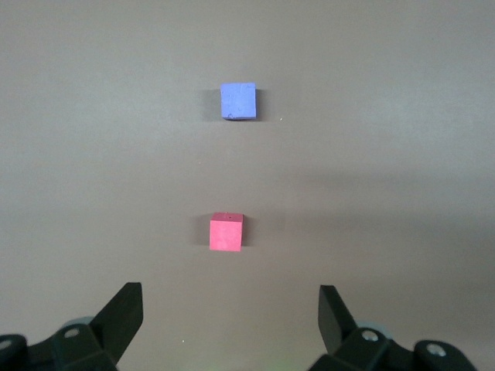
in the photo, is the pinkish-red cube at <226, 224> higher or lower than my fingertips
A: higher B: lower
A
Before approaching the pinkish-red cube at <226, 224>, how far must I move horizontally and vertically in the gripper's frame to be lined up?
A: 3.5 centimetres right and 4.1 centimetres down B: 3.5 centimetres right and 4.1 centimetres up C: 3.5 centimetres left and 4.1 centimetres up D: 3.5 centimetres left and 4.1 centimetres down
D
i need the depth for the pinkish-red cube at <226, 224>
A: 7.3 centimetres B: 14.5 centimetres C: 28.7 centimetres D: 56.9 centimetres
D
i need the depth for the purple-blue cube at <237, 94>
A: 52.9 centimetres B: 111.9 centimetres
A
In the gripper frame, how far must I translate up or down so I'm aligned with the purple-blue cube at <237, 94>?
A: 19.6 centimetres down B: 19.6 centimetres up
B
